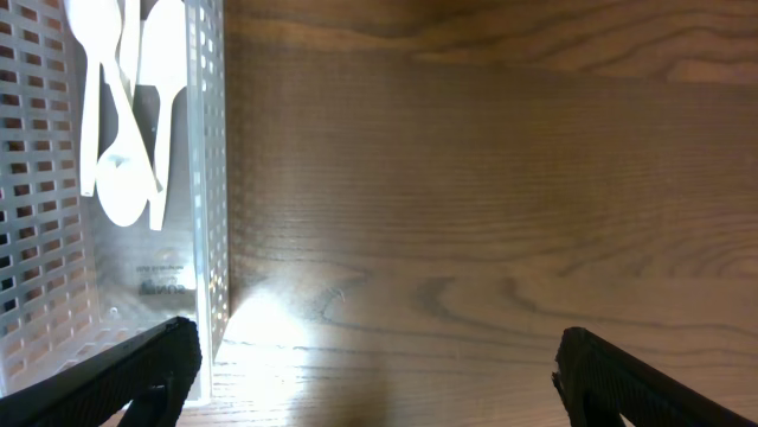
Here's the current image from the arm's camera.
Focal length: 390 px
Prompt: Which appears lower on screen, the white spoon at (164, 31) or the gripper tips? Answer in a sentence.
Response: In the camera image, the gripper tips appear lower than the white spoon at (164, 31).

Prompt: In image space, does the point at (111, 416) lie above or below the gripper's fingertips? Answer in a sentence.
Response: The point at (111, 416) appears below the gripper's fingertips in the photo.

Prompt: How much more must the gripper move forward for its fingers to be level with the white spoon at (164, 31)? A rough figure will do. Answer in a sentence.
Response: Looking down the gripper's axis, the fingertips are behind the white spoon at (164, 31) by 9 in.

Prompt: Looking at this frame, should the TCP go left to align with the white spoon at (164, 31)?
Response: yep

